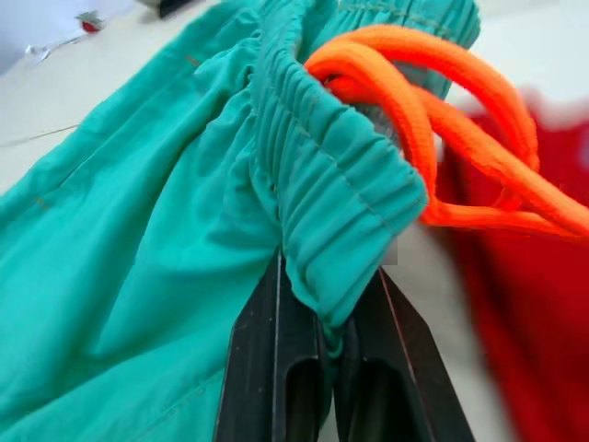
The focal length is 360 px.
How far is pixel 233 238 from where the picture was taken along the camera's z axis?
0.356 feet

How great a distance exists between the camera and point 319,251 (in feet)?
0.200

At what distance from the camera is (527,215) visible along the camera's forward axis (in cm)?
6.5

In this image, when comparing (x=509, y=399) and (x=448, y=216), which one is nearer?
(x=448, y=216)

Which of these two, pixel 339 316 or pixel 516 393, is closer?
pixel 339 316

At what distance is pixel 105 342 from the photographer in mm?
114

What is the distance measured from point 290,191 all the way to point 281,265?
1.4 cm

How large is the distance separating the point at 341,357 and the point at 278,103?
0.164ft

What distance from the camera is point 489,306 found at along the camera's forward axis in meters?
0.118

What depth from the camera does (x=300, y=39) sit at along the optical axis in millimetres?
85

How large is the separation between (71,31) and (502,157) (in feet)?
3.105

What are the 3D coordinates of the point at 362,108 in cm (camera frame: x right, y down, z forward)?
(1.2, -2.1, 6.9)

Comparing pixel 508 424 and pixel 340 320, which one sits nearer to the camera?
pixel 340 320

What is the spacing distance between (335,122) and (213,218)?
0.227 feet

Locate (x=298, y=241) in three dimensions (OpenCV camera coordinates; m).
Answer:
(0.000, 0.004, 0.064)

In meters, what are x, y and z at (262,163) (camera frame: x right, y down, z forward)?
(-0.008, -0.014, 0.089)

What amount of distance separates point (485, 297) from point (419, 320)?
7.1 centimetres

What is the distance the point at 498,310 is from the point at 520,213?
0.205 ft

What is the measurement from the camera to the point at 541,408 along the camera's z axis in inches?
3.74

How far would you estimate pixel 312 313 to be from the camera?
60 millimetres

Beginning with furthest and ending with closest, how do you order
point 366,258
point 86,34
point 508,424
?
point 86,34, point 508,424, point 366,258

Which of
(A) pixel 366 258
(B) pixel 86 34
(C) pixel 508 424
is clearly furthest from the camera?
(B) pixel 86 34

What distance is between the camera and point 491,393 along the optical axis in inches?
4.06
